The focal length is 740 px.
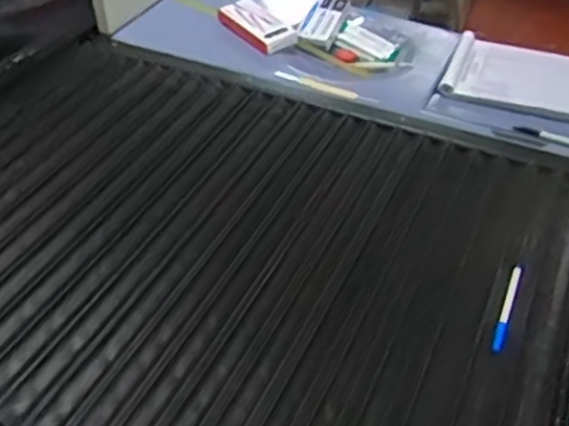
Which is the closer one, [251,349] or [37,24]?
[251,349]

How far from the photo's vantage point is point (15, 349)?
830 mm

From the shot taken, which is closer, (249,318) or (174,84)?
(249,318)

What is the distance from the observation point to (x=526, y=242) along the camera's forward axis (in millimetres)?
992

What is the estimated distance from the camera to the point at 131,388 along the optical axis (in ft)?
2.597

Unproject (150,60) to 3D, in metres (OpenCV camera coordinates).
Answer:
(-0.237, -0.270, 1.313)

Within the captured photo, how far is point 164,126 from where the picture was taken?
1207 millimetres

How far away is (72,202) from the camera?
105.0 cm

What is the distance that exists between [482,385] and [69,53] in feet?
3.056

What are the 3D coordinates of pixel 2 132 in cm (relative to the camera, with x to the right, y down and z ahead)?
(-45.9, -13.2, 120.9)

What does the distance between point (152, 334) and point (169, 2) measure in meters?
0.765

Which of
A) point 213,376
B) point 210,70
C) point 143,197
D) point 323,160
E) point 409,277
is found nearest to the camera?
point 213,376

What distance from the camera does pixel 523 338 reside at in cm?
88.0

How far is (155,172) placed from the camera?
1.112 m

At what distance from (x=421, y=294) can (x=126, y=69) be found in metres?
0.687

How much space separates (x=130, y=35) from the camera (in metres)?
1.357

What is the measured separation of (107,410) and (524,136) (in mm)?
786

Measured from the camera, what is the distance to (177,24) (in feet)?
4.527

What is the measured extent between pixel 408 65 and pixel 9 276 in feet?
2.715

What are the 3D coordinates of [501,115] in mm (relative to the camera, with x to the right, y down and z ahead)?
(362, -163, 1228)

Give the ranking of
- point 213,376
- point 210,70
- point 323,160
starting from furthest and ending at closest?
1. point 210,70
2. point 323,160
3. point 213,376

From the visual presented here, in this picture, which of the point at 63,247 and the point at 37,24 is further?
the point at 37,24

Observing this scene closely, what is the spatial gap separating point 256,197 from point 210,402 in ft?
1.294
